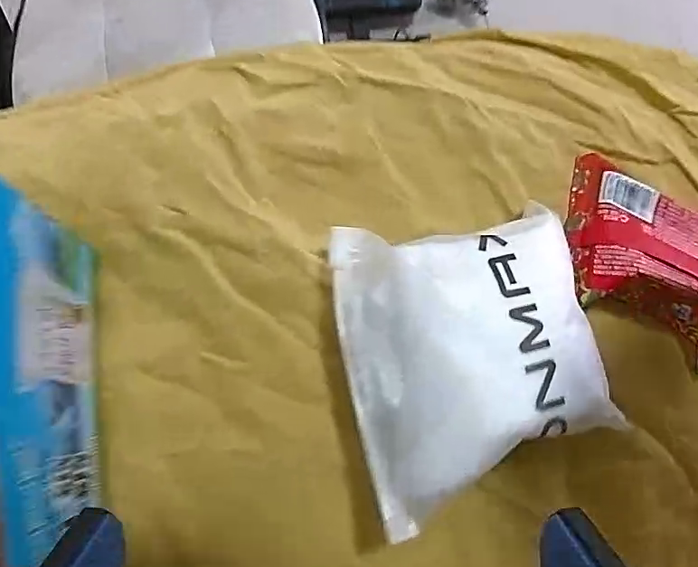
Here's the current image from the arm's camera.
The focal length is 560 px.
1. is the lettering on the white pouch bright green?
No, it's black.
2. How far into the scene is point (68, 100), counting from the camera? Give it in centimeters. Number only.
26.3
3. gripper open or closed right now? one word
Open
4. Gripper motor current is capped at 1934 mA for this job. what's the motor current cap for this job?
1934 mA
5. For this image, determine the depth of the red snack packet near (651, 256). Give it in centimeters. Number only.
22.7
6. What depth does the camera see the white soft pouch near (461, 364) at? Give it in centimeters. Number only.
19.2
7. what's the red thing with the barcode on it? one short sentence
It's a red packet with a printed wrapper.
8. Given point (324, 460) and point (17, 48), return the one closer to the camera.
point (324, 460)
